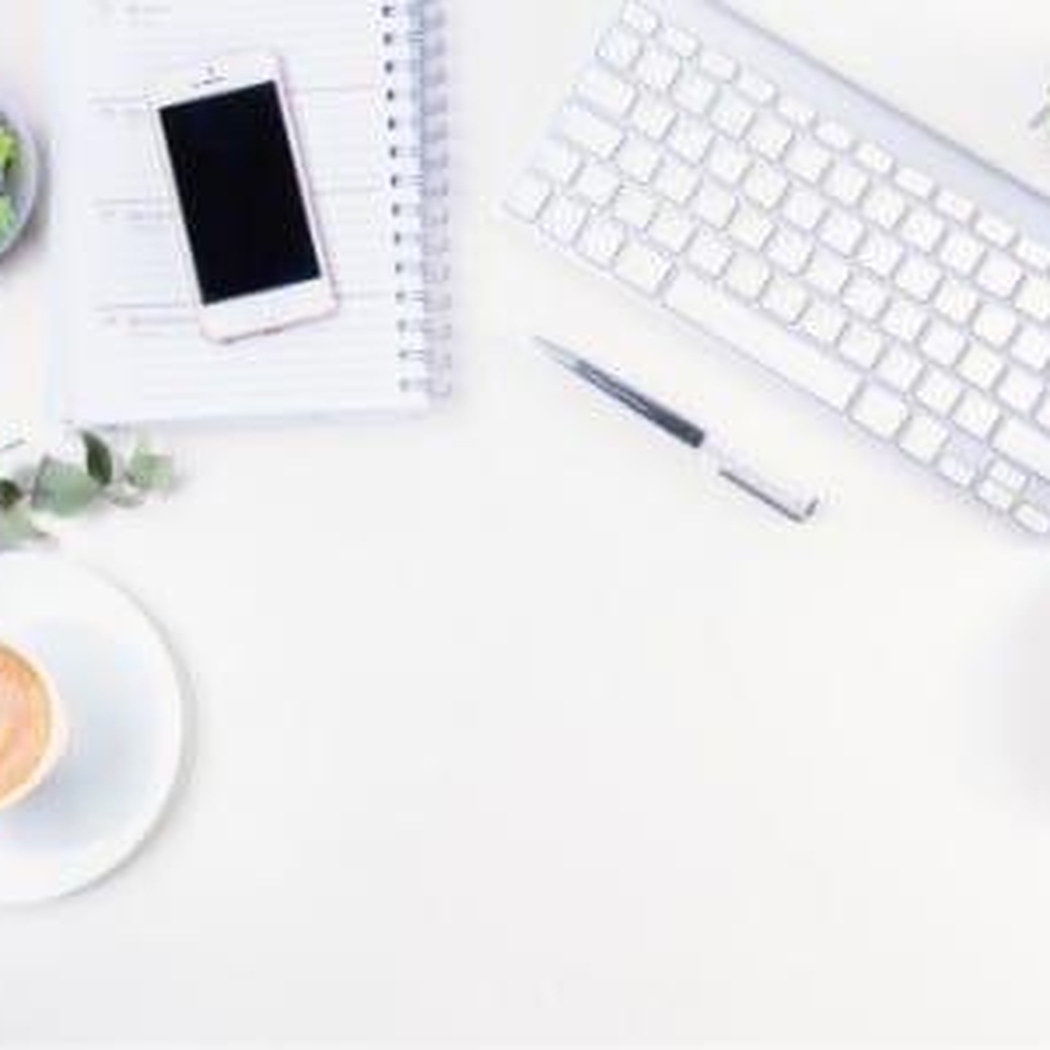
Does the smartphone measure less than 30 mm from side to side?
No
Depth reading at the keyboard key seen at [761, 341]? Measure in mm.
1167 mm
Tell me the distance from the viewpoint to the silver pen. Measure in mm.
1170 mm
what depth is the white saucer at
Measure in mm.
1177 mm
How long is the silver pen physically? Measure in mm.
142 mm
